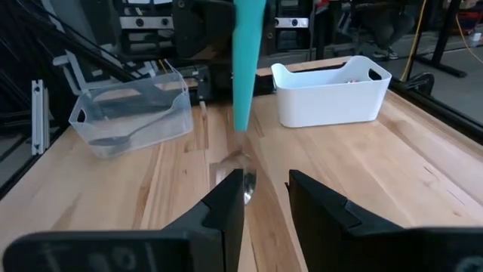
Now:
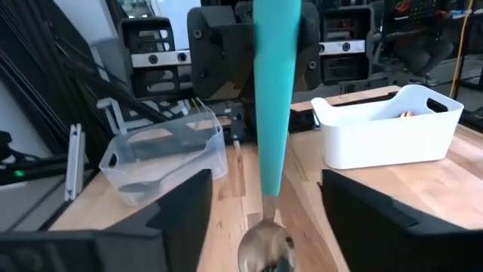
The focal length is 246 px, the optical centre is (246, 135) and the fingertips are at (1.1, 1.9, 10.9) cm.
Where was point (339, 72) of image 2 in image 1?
[289, 42]
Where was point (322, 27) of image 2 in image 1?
[277, 2]
